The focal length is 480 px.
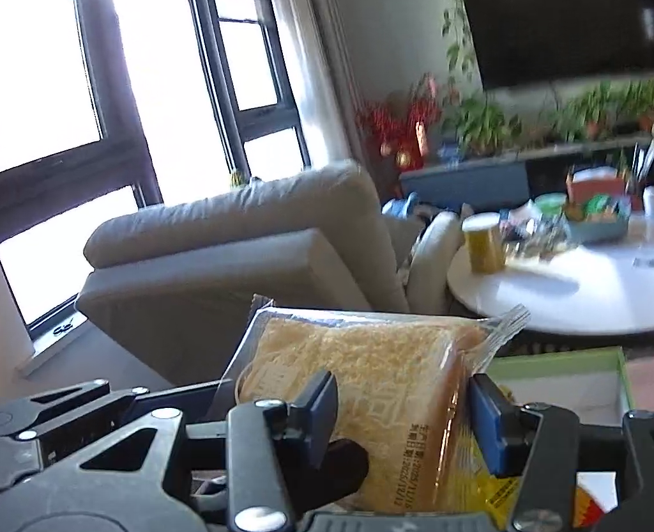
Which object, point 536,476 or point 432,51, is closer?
point 536,476

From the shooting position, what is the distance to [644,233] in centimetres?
94.2

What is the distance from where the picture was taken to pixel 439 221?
3.739ft

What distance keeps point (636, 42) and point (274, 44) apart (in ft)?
6.238

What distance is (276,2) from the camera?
7.119ft

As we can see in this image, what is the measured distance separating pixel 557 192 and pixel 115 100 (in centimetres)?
204.3

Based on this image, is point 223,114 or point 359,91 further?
point 359,91

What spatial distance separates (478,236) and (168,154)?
48.46 inches

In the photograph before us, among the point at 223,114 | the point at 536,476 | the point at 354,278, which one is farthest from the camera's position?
the point at 223,114

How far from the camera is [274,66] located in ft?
7.678

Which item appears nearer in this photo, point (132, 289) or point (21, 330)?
point (132, 289)

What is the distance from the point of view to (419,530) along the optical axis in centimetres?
5.4

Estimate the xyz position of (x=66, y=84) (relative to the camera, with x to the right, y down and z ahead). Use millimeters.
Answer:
(-837, -557, 1250)

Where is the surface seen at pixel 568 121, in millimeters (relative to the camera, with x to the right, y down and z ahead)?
(1205, -747, 2110)

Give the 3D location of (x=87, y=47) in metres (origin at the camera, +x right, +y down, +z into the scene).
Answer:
(-0.805, -0.693, 1.282)

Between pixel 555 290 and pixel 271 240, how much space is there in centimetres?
55.4

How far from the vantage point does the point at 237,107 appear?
202.6 cm

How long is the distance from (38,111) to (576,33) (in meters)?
2.383

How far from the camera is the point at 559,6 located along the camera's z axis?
1.950 m

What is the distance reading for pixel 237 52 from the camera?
2108 mm

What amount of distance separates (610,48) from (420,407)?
256.5 centimetres

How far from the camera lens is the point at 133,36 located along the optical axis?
1.528m

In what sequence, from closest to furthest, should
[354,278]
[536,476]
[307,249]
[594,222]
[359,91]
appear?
[536,476] → [307,249] → [354,278] → [594,222] → [359,91]
